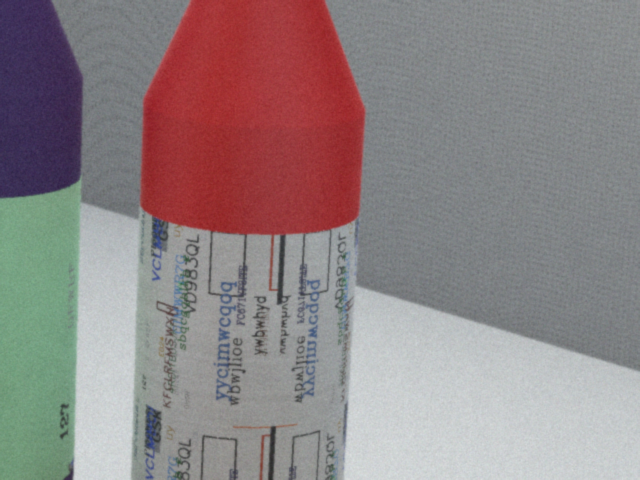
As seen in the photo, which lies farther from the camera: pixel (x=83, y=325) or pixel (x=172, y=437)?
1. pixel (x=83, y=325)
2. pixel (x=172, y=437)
1
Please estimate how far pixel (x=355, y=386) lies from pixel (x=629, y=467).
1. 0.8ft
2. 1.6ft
2
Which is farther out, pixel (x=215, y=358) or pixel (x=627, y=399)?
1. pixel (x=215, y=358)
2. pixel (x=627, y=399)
2
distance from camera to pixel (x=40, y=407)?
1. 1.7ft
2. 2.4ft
2
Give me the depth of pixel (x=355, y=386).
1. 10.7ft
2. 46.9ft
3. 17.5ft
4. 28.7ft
1
